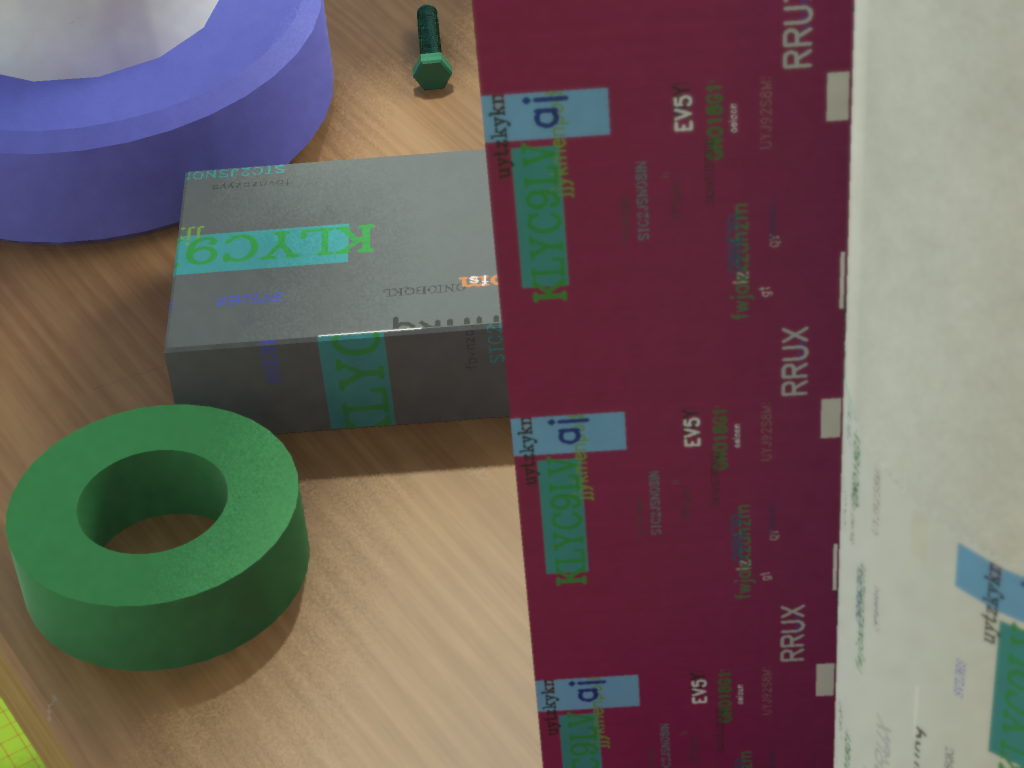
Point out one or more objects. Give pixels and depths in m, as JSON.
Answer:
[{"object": "box", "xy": [339, 293], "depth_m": 0.541}]

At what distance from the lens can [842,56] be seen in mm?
335

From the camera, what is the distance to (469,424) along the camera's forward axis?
0.546 metres

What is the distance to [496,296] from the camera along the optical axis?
1.760 ft

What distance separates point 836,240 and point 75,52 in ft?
0.968

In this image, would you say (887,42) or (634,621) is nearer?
(887,42)

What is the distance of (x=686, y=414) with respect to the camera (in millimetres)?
378

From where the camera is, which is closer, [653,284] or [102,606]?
[653,284]

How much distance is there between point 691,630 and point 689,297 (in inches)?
2.85

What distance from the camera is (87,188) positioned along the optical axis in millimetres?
593

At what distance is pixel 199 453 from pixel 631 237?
185 mm

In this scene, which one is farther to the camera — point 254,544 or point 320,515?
point 320,515

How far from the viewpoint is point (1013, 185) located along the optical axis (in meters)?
0.252

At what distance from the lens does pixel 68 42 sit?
0.597 metres

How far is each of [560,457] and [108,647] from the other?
14.7cm

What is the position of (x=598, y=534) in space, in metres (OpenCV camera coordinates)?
(0.014, 0.025, 0.394)

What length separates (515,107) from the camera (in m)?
0.340

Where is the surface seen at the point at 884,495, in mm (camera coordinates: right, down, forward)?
(47, 14, 301)
